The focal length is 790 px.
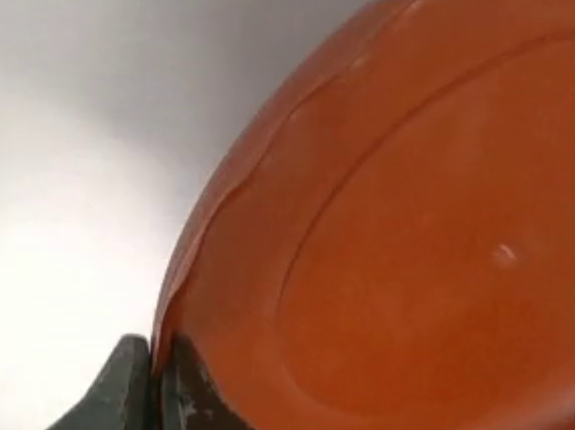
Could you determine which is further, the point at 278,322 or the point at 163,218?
the point at 163,218

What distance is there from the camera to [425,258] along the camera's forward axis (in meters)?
0.171

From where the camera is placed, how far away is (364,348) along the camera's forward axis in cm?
17.5

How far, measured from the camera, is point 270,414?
0.168m

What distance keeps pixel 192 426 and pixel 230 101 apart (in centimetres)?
11.1

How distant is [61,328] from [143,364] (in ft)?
0.367

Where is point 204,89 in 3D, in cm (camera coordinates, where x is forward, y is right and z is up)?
(19.2, -2.1, 3.1)

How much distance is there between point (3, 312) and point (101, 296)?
31mm

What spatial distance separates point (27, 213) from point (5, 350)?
0.163ft

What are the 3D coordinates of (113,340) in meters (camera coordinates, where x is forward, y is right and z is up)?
(0.228, -0.052, -0.037)

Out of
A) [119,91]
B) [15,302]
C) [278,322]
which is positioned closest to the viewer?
[278,322]

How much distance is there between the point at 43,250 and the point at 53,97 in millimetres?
45

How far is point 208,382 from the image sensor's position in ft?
0.379

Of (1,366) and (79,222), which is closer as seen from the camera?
(79,222)

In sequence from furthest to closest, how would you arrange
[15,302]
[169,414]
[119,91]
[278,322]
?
[15,302] > [119,91] > [278,322] > [169,414]

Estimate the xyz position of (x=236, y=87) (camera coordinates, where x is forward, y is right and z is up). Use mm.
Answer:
(192, -13, 31)

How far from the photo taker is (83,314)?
223 millimetres

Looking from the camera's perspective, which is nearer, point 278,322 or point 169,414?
point 169,414

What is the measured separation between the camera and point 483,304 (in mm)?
182

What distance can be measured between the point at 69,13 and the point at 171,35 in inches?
0.97

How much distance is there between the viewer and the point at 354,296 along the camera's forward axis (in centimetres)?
16.8

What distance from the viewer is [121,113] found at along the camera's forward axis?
19.4 centimetres

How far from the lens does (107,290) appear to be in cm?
21.9
